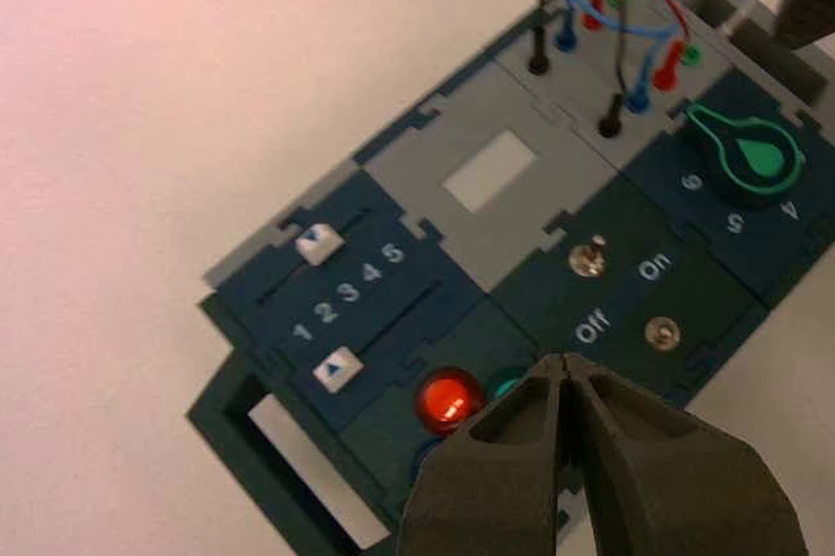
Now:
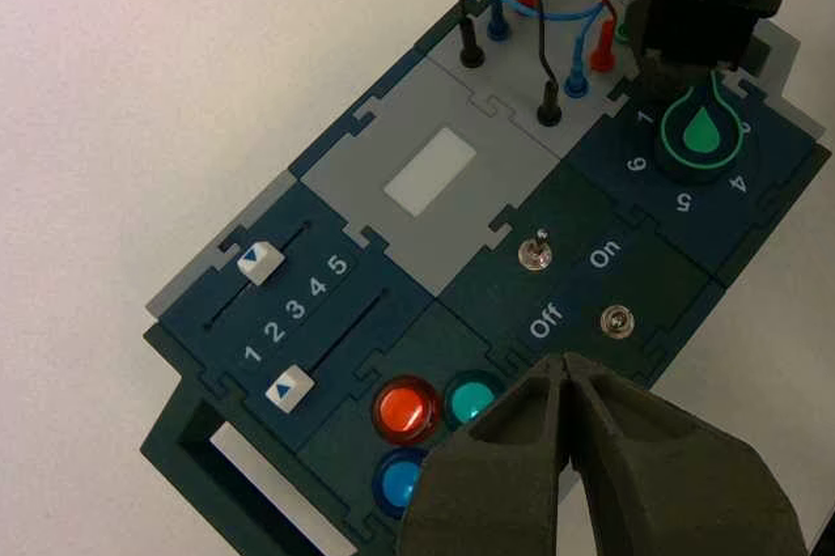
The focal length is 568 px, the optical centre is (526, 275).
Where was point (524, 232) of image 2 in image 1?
[577, 237]
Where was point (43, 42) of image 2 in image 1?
[118, 17]
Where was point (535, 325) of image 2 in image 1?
[582, 329]
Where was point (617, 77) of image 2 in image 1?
[677, 97]
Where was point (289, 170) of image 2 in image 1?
[353, 158]
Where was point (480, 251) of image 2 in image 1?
[533, 253]
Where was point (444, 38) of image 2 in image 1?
[513, 44]
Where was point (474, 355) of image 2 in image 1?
[520, 353]
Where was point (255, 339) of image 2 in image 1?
[307, 318]
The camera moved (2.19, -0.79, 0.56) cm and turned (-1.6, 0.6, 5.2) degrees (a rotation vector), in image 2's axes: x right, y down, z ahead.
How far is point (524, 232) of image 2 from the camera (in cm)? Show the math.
Same point in image 1: (577, 237)
Lens distortion: small
Corrected for the turn = (577, 237) rotated by (1.6, -0.6, -5.2) degrees = (567, 217)
Disparity in x = 567 − 524 = 43 px
Pixels from centre = 567 − 526 = 41 px
Depth = (focal length × move right − pixels from centre × move ahead) / disparity = (568 × 2.19 − 41 × 0.56) / 43 = (1243.92 − 22.96) / 43 = 1220.96 / 43 = 28.4 cm
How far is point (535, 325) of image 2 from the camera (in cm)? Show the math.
Same point in image 1: (582, 329)
Lens distortion: small
Corrected for the turn = (582, 329) rotated by (1.6, -0.6, -5.2) degrees = (580, 308)
Disparity in x = 580 − 535 = 45 px
Pixels from centre = 580 − 526 = 54 px
Depth = (focal length × move right − pixels from centre × move ahead) / disparity = (568 × 2.19 − 54 × 0.56) / 45 = (1243.92 − 30.24) / 45 = 1213.68 / 45 = 27.0 cm
